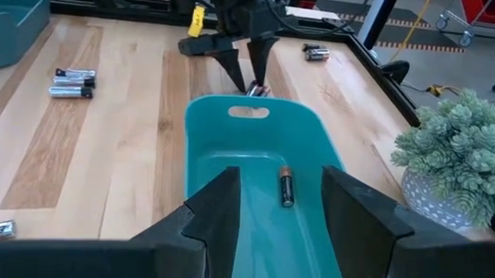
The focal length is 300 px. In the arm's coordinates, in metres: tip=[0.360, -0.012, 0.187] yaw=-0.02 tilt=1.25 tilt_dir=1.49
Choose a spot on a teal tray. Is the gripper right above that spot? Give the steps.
Teal tray: pixel (284, 261)
Where the gripper would land: below the picture
Offset right in the picture ~ 0.058 m
Offset up in the picture ~ 0.067 m
Picture right, in the arm's axes = (cos(yaw), sin(yaw)) = (cos(-0.02), sin(-0.02)) = (1.000, -0.020)
Picture up, in the arm's axes = (-sin(yaw), cos(yaw)) = (0.020, 1.000)
Move = offset right * picture right + offset up * picture up = 0.058 * (1.000, -0.020) + 0.067 * (0.020, 1.000) = (0.059, 0.066) m
New position = tip + move = (0.360, -0.012) + (0.059, 0.066) = (0.419, 0.054) m
Length of the move = sqrt(0.059**2 + 0.066**2) = 0.089 m
Lined up (within 0.02 m)? 0.089 >= 0.02, so no
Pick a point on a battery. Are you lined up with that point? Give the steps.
Battery: pixel (58, 90)
Where the gripper would land: below the picture
Offset right in the picture ~ -0.231 m
Offset up in the picture ~ 0.254 m
Picture right, in the arm's axes = (cos(yaw), sin(yaw)) = (cos(-0.02), sin(-0.02)) = (1.000, -0.020)
Picture up, in the arm's axes = (-sin(yaw), cos(yaw)) = (0.020, 1.000)
Move = offset right * picture right + offset up * picture up = -0.231 * (1.000, -0.020) + 0.254 * (0.020, 1.000) = (-0.226, 0.259) m
New position = tip + move = (0.360, -0.012) + (-0.226, 0.259) = (0.134, 0.247) m
Length of the move = sqrt((-0.226)**2 + 0.259**2) = 0.344 m
Lined up (within 0.02 m)? 0.344 >= 0.02, so no
